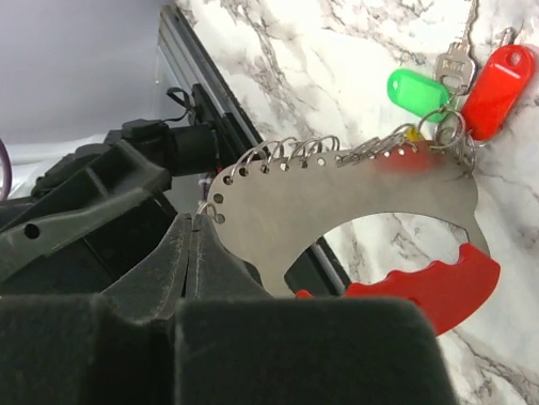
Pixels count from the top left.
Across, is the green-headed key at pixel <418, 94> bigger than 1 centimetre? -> yes
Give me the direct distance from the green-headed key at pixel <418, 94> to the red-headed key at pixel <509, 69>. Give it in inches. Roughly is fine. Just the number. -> 2
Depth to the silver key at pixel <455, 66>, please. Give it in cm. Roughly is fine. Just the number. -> 22
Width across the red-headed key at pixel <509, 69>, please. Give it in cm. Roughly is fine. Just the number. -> 2
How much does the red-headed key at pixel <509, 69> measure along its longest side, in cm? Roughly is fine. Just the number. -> 4
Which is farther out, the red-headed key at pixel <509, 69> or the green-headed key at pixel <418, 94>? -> green-headed key
